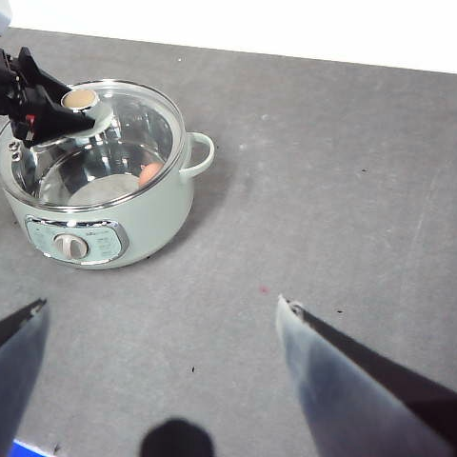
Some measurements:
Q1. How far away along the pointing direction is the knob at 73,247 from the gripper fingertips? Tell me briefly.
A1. Roughly 341 mm ahead of the tips.

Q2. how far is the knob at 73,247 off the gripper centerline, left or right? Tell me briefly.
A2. Just about 113 mm to the left.

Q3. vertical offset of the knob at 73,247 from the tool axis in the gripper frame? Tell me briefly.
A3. Go 130 mm down.

